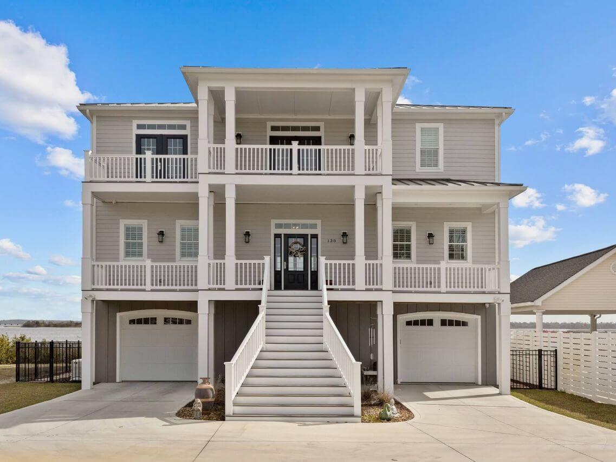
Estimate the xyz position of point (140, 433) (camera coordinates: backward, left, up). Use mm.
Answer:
(-11106, 3099, -3740)

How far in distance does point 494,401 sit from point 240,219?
371 inches

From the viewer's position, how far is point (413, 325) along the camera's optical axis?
19800 millimetres

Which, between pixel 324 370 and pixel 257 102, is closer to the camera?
pixel 324 370

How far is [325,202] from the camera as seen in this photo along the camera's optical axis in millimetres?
19658

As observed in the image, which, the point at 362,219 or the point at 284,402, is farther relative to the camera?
the point at 362,219

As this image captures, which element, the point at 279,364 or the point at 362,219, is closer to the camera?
the point at 279,364

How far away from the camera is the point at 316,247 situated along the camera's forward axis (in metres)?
19.8

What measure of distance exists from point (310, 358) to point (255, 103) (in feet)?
27.3

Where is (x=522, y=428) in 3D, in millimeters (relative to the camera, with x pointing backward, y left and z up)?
(-12381, -4353, -4013)

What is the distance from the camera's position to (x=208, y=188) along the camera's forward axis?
1722 centimetres

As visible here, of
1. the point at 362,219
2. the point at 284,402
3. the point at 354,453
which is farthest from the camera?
the point at 362,219

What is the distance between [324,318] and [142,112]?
9.40 meters

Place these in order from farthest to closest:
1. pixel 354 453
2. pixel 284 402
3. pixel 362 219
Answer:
pixel 362 219 > pixel 284 402 > pixel 354 453

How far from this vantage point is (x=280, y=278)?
19.8 meters

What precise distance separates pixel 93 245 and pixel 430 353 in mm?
11163

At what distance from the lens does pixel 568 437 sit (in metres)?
11.4

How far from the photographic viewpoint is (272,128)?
65.9ft

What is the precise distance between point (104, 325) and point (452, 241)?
11633 mm

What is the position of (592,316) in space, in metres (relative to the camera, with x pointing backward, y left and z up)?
(-25.57, -11.94, -3.59)

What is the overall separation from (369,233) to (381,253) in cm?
207

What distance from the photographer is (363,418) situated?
12889mm

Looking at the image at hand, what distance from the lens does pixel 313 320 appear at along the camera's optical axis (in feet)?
53.7
